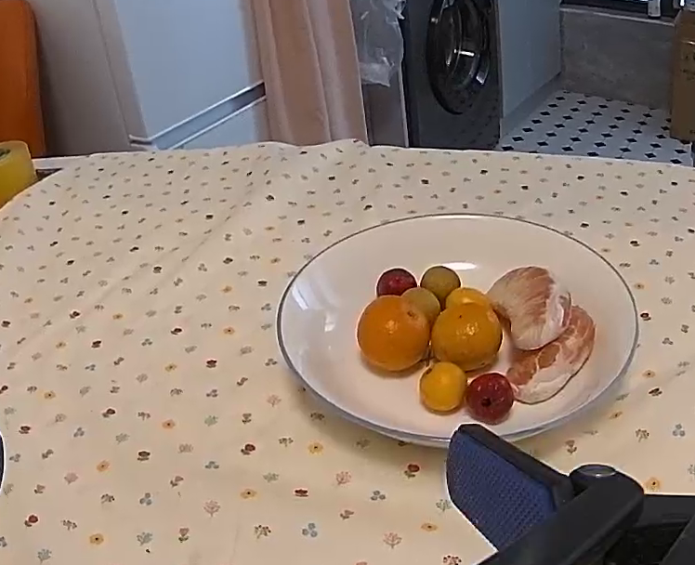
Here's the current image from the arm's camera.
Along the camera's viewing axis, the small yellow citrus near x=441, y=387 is 35.7 cm out.
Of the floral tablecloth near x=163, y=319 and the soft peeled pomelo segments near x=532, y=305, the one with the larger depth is the floral tablecloth.
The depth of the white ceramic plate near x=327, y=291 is 43.1 cm.
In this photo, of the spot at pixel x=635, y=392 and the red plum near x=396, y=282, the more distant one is the red plum near x=396, y=282.
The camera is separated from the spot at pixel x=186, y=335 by 44.7 cm.
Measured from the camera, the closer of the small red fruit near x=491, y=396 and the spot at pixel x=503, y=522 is the spot at pixel x=503, y=522.
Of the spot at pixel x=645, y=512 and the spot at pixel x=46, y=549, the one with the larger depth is the spot at pixel x=46, y=549.
